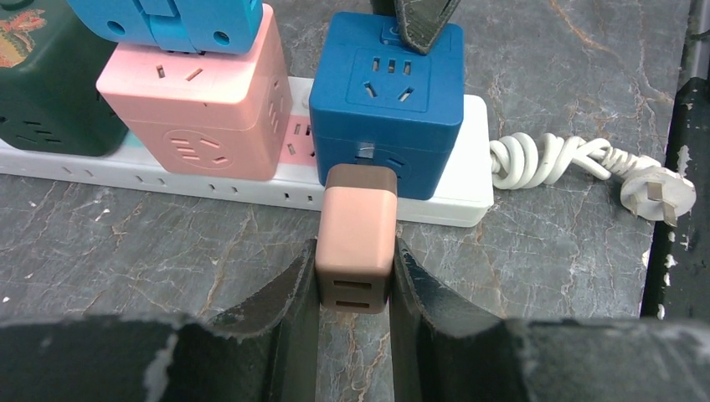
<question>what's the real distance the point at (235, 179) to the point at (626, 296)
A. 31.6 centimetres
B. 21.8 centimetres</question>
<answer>B</answer>
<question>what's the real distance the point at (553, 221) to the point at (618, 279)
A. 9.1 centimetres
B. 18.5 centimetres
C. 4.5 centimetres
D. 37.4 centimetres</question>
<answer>C</answer>
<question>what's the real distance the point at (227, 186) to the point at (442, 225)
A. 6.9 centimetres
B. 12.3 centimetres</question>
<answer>B</answer>
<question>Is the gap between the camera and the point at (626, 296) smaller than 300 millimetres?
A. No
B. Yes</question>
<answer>B</answer>
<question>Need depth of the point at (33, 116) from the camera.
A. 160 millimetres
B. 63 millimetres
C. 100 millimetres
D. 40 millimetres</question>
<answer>A</answer>
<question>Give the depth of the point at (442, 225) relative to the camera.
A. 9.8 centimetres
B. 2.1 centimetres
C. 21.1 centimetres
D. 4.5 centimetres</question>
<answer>C</answer>
